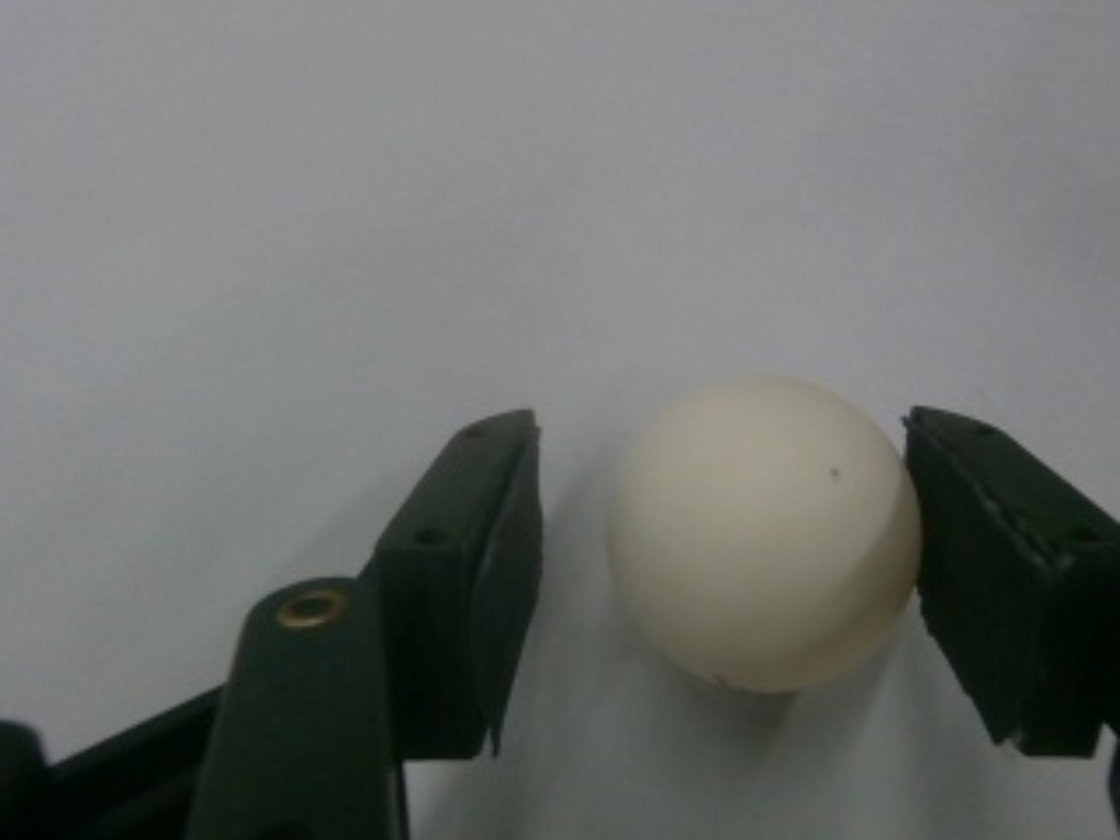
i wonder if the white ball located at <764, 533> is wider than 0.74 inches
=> Yes
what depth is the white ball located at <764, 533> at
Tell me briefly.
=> Measured from the camera, the white ball located at <764, 533> is 8.5 centimeters away.
